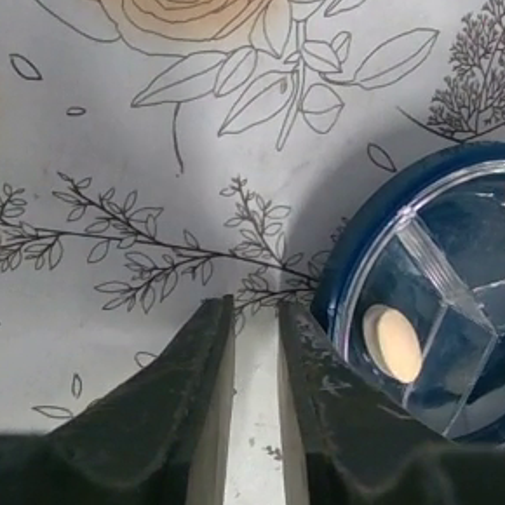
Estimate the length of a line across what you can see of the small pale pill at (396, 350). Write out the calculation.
Physical size ≈ 1.8 cm
Opposite edges: (373, 305), (411, 380)
Apparent size = √((411 - 373)² + (380 - 305)²) = 84 px
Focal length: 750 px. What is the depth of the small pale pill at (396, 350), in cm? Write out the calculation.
Depth = focal length × physical size / apparent size = 750 × 1.8 / 84 = 16.1 cm
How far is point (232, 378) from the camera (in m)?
0.15
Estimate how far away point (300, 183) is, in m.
0.15
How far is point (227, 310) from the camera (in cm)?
14.1
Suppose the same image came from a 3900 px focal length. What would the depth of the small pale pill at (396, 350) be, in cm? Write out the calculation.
Depth = focal length × physical size / apparent size = 3900 × 1.8 / 84 = 83.6 cm
